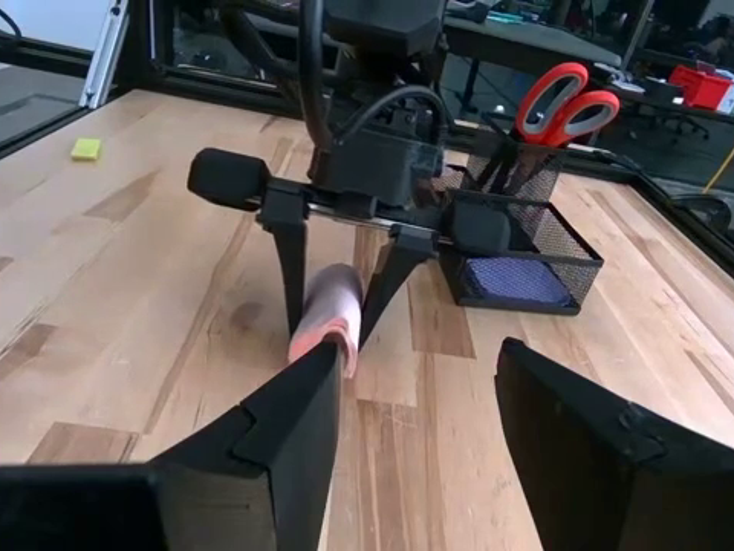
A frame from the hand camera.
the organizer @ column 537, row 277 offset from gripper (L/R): 11.6 cm to the right
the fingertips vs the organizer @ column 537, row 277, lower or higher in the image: lower
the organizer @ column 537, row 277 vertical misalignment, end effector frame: 8.5 cm down
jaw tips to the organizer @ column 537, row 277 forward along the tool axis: 27.5 cm
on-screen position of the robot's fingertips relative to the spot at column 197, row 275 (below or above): below
